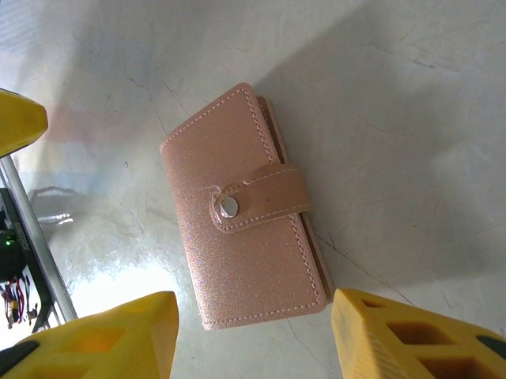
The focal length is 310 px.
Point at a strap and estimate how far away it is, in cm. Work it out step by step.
Location: (271, 193)
Edges: (211, 210), (305, 183)
Apparent span = √((305 - 211)² + (210 - 183)²) = 98 px
Real span ≈ 4.6 cm
Depth = focal length · real span / apparent span = 310 · 4.6 / 98 = 14.6 cm
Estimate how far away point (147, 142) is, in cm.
22.1
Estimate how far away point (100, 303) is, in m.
0.277
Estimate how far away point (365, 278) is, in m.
0.130
